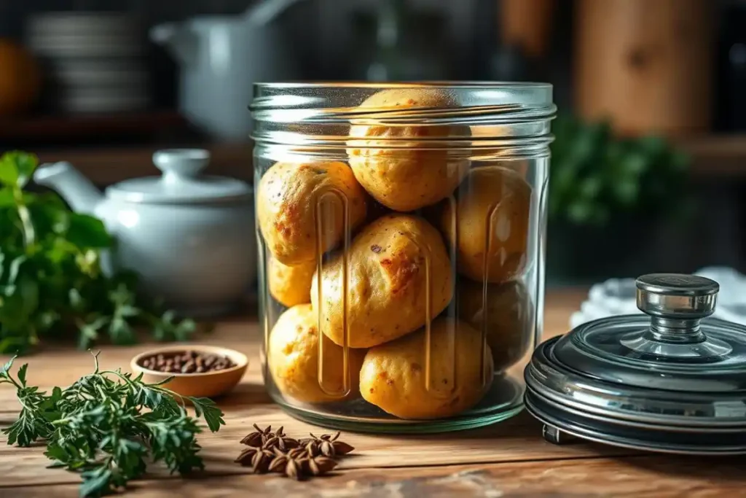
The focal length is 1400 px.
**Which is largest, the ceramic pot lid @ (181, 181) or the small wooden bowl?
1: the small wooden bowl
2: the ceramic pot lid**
2

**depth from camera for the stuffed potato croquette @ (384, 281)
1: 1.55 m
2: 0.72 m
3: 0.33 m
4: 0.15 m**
2

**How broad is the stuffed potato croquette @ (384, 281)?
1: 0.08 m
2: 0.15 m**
1

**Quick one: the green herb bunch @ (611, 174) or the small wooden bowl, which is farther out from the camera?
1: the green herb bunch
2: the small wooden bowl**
1

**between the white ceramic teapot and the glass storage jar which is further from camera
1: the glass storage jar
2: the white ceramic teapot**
2

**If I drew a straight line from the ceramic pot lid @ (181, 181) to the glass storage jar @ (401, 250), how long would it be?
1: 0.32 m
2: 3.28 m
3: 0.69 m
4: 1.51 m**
1

